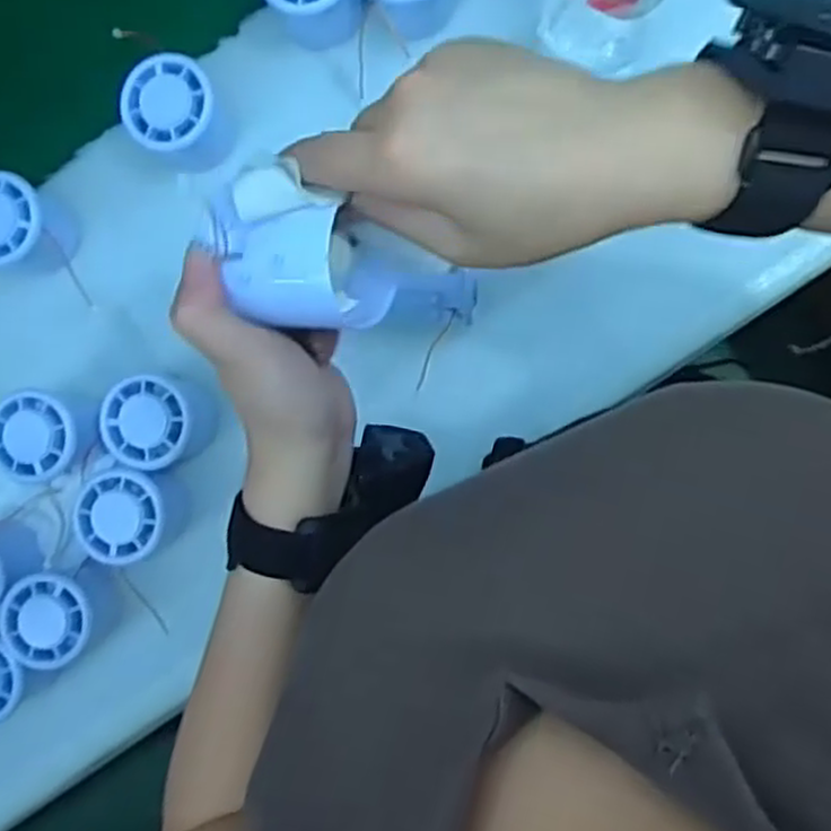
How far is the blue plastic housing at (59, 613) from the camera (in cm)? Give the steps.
Edge pixels: (0, 616), (119, 616)
Actual size ≈ 7.5 cm
Apparent size = 119 − 0 = 119 px
Focal length ≈ 850 px
Depth = focal length × actual size / apparent size = 850 × 7.5 / 119 = 53.6 cm
